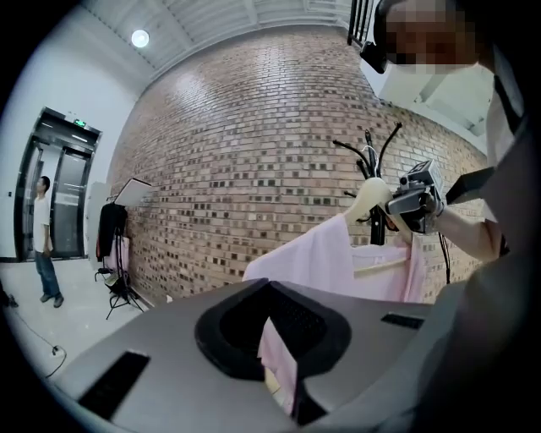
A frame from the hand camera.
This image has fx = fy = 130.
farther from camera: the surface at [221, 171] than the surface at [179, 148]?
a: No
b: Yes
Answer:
a
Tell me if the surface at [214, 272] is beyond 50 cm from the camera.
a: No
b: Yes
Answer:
b
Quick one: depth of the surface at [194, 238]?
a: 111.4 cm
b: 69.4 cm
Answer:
a
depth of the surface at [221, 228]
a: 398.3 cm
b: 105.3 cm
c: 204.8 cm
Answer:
b
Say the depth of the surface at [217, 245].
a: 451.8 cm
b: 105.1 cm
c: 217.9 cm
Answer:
b
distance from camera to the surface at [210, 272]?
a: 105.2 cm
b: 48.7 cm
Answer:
a
